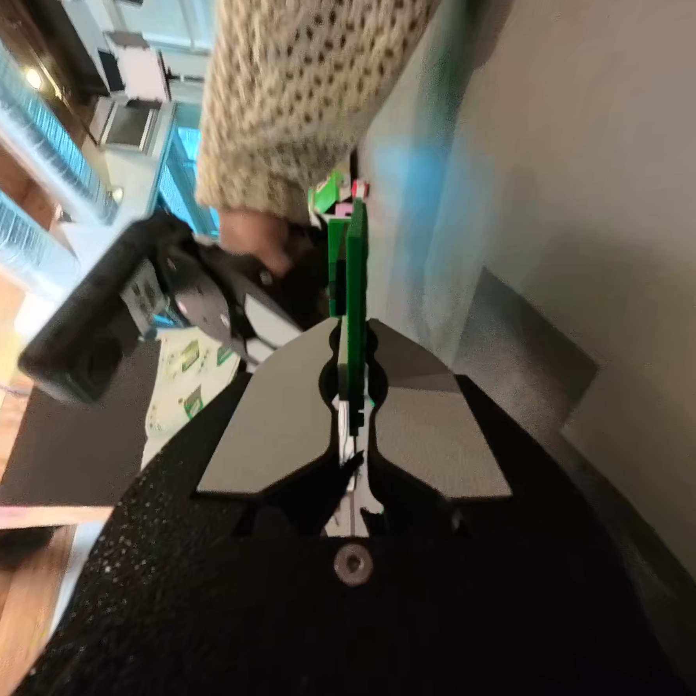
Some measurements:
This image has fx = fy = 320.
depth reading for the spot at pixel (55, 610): 3.00 metres
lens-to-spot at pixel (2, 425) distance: 2.83 metres
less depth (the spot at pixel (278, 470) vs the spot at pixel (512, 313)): the spot at pixel (278, 470)
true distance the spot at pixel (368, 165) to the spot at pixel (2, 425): 4.03 metres
